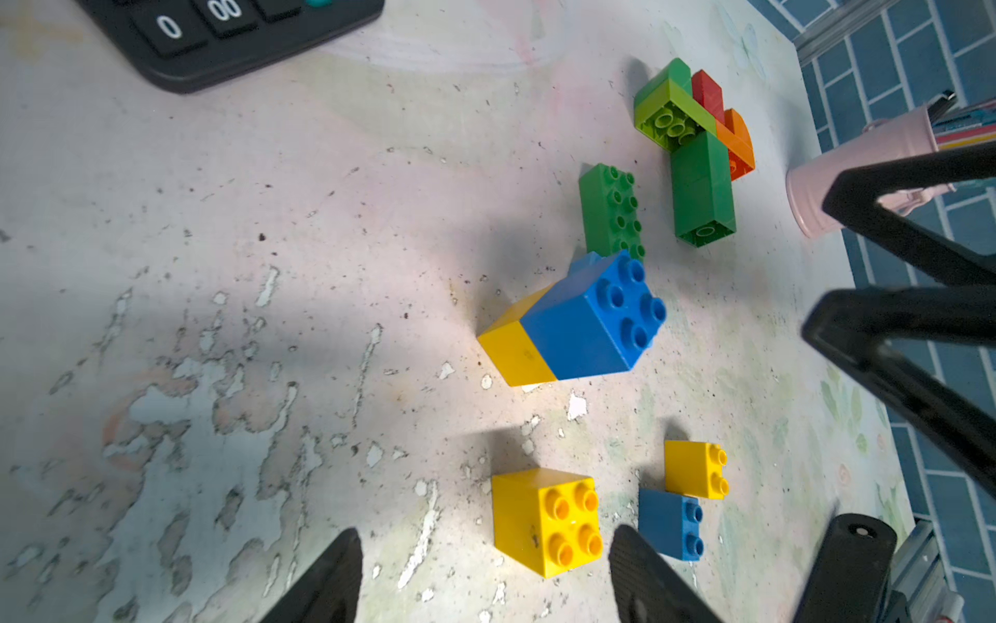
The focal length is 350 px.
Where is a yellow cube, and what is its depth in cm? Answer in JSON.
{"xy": [543, 520], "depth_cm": 13.9}
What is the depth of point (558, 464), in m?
0.19
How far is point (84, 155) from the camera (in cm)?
11.7
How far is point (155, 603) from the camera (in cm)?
10.8
